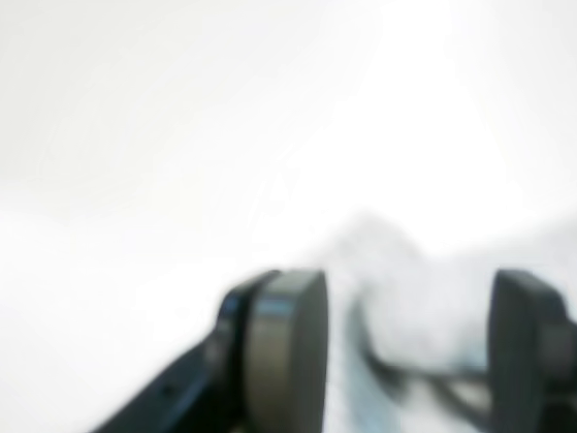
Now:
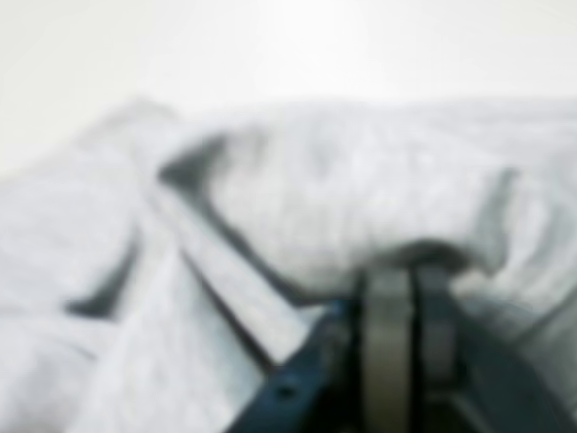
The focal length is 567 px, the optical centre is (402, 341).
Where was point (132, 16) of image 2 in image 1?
[383, 36]
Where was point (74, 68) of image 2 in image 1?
[327, 86]
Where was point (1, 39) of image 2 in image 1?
[260, 59]
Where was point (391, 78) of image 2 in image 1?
out of view
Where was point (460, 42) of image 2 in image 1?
out of view
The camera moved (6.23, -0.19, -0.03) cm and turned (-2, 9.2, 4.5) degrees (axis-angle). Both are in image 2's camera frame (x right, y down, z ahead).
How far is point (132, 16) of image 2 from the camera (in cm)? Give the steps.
Same point in image 1: (383, 36)
Lens distortion: small
Without the rotation = (383, 36) rotated by (2, -9.2, -4.5) degrees = (263, 9)
Parallax in x = 263 - 132 = 131 px
Pixels from centre = 263 - 402 = -139 px
Depth = (focal length · move right - pixels from centre · move ahead) / parallax = (567 · 6.23 - (-139) · (-0.03)) / 131 = (3532.41 - 4.17) / 131 = 3528.24 / 131 = 26.9 cm
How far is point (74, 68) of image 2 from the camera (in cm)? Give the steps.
Same point in image 1: (327, 86)
Lens distortion: small
Without the rotation = (327, 86) rotated by (2, -9.2, -4.5) degrees = (207, 62)
Parallax in x = 207 - 74 = 133 px
Pixels from centre = 207 - 402 = -195 px
Depth = (focal length · move right - pixels from centre · move ahead) / parallax = (567 · 6.23 - (-195) · (-0.03)) / 133 = (3532.41 - 5.85) / 133 = 3526.56 / 133 = 26.5 cm
